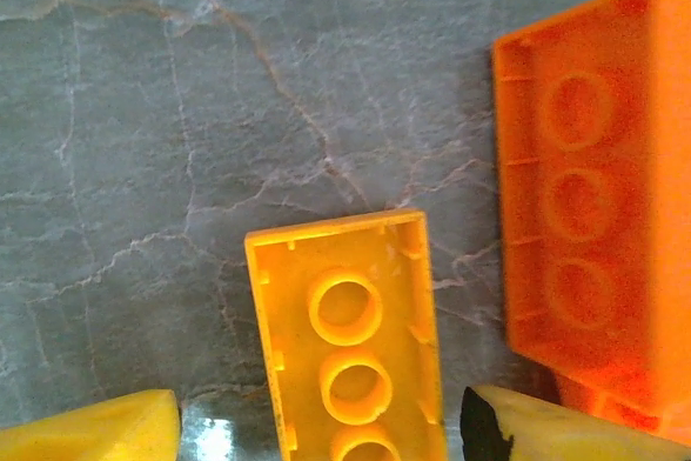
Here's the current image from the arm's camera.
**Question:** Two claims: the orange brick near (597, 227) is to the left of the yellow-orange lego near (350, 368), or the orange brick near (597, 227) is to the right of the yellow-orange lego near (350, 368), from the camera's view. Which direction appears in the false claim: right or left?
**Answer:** left

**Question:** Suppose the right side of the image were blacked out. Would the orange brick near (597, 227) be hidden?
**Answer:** yes

